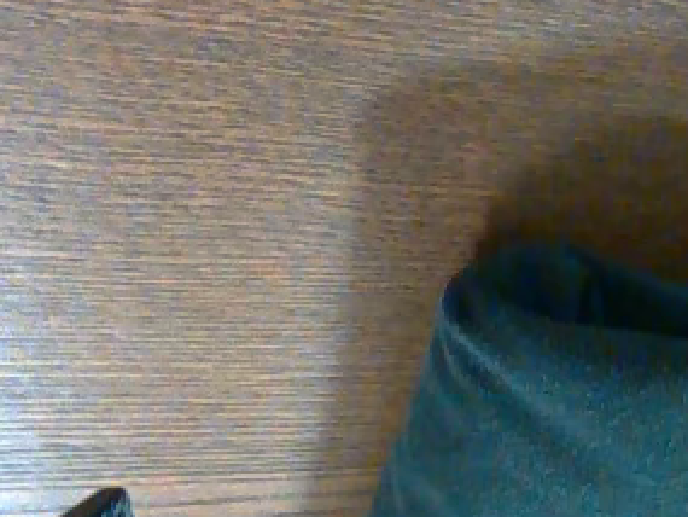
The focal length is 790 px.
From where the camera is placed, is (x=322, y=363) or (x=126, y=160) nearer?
(x=126, y=160)

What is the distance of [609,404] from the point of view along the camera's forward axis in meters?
0.149

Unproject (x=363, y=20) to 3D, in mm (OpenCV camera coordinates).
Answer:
(4, -48, 157)

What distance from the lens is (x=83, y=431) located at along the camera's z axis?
0.198 metres

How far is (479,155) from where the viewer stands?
0.567 feet

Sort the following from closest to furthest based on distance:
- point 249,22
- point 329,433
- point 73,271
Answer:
point 249,22, point 73,271, point 329,433

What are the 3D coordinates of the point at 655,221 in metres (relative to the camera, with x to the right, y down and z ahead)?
(0.076, -0.009, 0.185)

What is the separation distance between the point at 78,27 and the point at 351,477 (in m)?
0.130

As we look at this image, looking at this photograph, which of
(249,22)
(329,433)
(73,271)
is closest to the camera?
(249,22)

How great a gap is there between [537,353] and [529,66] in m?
0.062

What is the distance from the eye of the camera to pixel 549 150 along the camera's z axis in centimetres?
17.4

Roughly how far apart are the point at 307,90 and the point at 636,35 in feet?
0.234

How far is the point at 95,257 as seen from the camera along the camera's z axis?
17.7cm

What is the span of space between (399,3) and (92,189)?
0.074m

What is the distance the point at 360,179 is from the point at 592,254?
0.060m

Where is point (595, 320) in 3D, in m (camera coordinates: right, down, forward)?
(0.060, 0.015, 0.181)

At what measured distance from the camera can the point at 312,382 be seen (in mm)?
198

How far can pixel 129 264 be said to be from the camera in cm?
17.8

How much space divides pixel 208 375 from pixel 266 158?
0.058 metres

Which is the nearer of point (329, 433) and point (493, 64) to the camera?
point (493, 64)

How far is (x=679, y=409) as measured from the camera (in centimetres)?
15.0

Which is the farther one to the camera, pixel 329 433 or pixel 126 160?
pixel 329 433

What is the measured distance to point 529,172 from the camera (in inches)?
6.93
